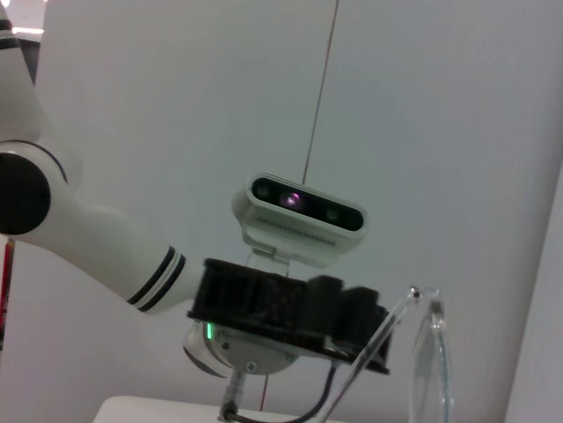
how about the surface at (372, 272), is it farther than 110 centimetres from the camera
nope
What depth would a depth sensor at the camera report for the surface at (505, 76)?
I'd estimate 80.3 centimetres.
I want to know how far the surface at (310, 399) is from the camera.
Roughly 82.8 centimetres from the viewpoint.
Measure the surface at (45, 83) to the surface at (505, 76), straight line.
About 65.6 centimetres apart.
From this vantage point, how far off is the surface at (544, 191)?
I'd estimate 81.9 centimetres.
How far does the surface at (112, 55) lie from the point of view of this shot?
It's 72.9 centimetres away.
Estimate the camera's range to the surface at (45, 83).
Estimated at 72.3 centimetres.
